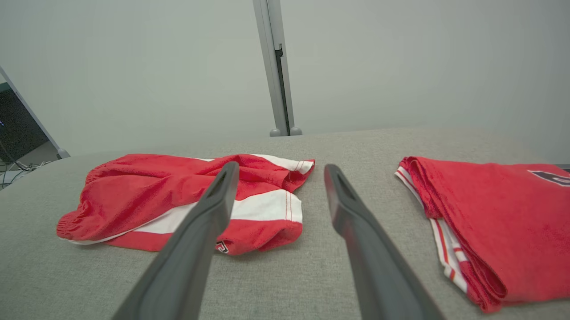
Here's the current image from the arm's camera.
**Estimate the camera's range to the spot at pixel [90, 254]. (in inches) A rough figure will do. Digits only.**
10

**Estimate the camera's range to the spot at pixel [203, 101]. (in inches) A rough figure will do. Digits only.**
29

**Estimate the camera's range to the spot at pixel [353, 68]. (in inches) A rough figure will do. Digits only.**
24

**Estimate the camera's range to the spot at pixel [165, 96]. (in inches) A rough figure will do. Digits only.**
29

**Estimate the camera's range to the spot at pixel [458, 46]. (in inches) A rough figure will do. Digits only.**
21

